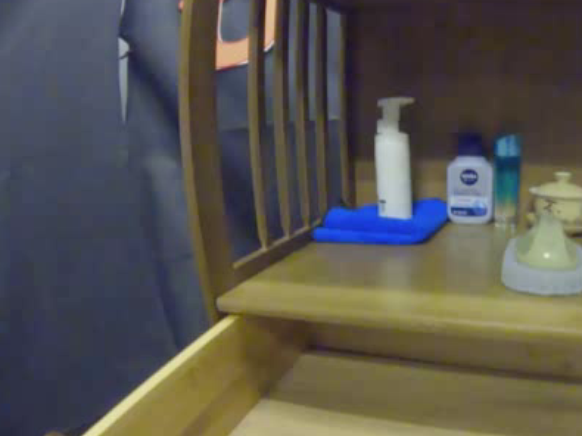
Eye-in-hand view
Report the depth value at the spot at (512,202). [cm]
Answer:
58.2 centimeters
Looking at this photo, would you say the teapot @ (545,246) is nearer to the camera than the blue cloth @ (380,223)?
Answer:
yes
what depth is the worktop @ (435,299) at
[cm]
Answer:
35.7 centimeters
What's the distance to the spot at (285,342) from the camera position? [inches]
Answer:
18.8 inches
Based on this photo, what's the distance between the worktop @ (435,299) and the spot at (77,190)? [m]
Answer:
0.978 meters
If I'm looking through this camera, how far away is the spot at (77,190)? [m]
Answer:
1.072 meters
